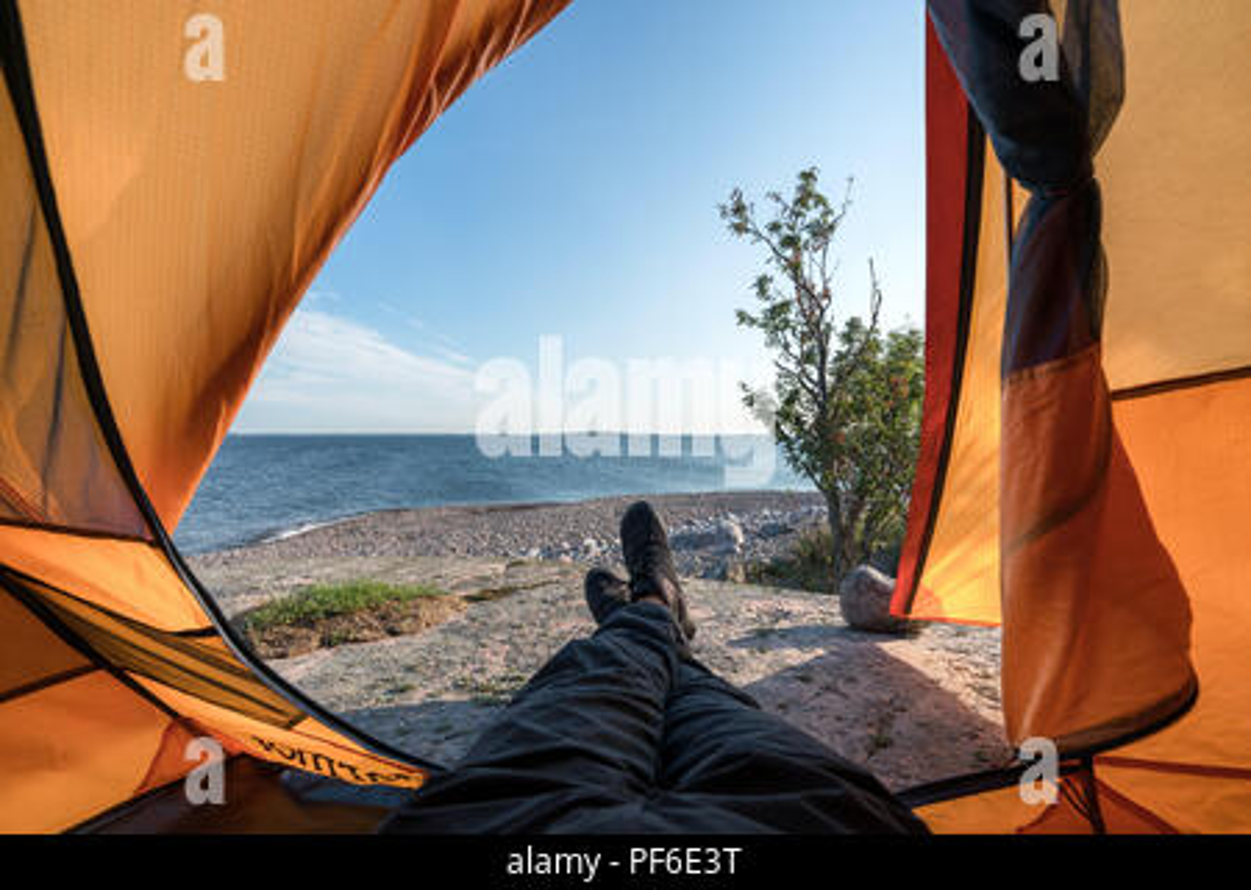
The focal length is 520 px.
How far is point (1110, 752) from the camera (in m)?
0.472
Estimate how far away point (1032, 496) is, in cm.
46.8
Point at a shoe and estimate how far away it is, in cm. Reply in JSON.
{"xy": [651, 563], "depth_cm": 92.3}
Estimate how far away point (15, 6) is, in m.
0.335
